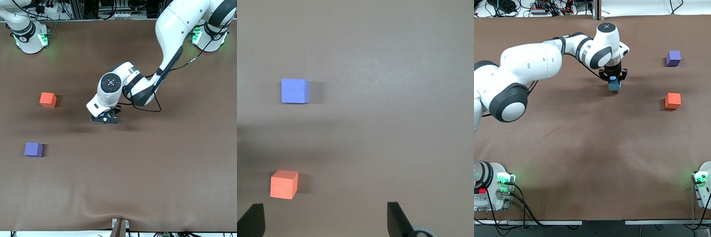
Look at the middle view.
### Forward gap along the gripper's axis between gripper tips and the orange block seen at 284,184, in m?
0.400 m

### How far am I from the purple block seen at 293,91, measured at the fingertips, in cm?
41.3 cm

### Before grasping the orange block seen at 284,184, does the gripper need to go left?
Yep

